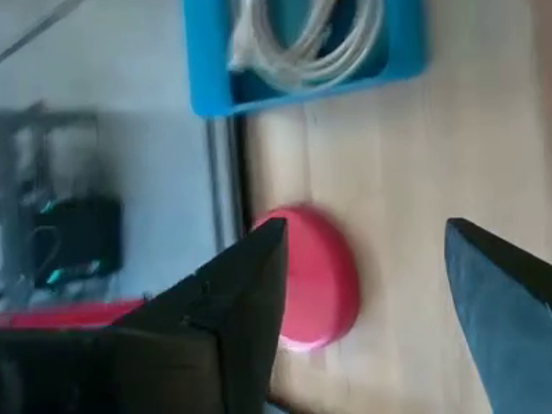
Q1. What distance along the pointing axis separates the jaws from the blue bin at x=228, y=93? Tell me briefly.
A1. Around 0.409 m to go.

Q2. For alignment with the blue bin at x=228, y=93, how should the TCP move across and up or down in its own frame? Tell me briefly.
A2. Move 0.121 m left and 0.038 m down.

